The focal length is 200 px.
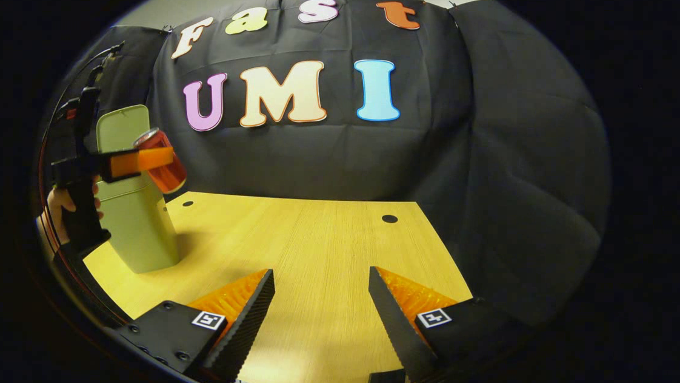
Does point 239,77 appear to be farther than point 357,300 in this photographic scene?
Yes

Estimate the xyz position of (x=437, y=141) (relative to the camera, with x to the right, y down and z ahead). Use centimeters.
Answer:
(39.5, -23.1, 71.6)

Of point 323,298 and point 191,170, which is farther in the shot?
point 191,170

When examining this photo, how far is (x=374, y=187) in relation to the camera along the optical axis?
0.789 metres

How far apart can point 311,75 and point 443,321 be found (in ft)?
2.692

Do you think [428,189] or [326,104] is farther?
[428,189]

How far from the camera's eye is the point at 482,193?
69.4 cm

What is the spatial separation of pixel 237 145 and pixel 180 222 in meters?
0.426

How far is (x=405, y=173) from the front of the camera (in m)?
0.767

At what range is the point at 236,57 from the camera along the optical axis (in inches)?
23.31

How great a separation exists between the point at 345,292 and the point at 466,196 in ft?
2.461

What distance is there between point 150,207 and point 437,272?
2.255ft

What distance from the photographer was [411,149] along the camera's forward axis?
72.1 cm

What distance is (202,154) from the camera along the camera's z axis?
2.463 ft

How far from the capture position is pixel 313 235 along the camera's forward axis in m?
0.549

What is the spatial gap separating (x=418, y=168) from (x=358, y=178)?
252mm

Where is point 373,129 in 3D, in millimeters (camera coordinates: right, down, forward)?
(129, -260, 704)

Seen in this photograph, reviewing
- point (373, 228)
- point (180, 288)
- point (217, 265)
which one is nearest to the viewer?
point (180, 288)

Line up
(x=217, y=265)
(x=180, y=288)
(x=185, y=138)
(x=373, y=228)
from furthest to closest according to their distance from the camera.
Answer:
(x=185, y=138) → (x=373, y=228) → (x=217, y=265) → (x=180, y=288)

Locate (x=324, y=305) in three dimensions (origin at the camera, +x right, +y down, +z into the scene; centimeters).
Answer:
(-2.3, 24.2, 31.8)

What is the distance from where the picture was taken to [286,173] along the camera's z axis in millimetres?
778

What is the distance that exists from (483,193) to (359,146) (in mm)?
572

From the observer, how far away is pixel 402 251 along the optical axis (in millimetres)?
492
